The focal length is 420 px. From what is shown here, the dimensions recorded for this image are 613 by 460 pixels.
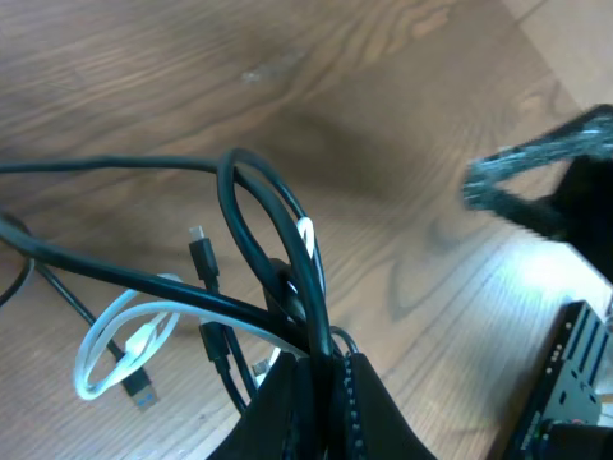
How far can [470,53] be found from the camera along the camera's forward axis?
59.0cm

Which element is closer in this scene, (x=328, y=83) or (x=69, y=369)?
(x=69, y=369)

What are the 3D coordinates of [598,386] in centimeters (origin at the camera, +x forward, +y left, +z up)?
(44.8, -32.8, -17.6)

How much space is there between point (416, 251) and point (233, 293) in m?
0.199

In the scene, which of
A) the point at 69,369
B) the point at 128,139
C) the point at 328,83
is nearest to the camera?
the point at 69,369

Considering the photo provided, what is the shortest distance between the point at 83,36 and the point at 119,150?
101 millimetres

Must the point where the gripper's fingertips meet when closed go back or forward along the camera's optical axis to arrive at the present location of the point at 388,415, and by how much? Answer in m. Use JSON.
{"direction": "back", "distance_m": 0.029}

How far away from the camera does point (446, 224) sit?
454mm

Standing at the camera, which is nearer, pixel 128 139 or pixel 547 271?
pixel 128 139

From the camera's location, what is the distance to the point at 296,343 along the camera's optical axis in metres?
0.098

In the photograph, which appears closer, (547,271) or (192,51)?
(192,51)

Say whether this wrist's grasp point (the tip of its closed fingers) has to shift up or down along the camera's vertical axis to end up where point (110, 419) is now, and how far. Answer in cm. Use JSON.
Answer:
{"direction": "down", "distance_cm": 8.4}

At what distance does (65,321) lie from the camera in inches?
10.53

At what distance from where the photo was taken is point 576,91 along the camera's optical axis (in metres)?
0.693

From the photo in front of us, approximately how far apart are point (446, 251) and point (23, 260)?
14.66 inches

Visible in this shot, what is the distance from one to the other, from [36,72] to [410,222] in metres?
0.346

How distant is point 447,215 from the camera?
0.460 metres

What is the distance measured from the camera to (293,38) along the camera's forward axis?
436mm

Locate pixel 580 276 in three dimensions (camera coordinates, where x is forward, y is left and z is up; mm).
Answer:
(544, -372, -63)

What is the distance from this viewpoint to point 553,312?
494mm

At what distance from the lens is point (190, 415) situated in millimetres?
282

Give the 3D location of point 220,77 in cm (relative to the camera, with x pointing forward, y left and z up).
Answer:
(37.9, 7.8, 13.8)

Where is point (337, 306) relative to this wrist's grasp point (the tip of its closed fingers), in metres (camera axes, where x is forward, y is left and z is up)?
(0.265, -0.024, -0.032)

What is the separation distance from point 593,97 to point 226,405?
75.5 cm

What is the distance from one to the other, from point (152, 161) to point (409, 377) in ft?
0.936

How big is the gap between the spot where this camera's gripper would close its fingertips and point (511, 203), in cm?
12.4

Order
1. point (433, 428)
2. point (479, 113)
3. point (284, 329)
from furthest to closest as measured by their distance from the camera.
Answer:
point (479, 113)
point (433, 428)
point (284, 329)
